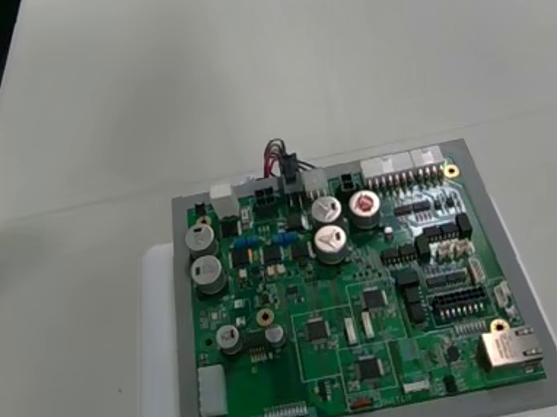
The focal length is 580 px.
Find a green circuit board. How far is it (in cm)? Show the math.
Pixel: (417, 301)
Edge pixels: (192, 322), (499, 268)
Apparent size = √((499 − 192)² + (322 − 268)²) = 312 px
Real size ≈ 17.1 cm
Depth = focal length × real size ÷ apparent size = 580 × 17.1 ÷ 312 = 31.8 cm
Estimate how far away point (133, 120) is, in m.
0.633
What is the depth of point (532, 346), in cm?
26.9
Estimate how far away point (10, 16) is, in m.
2.003
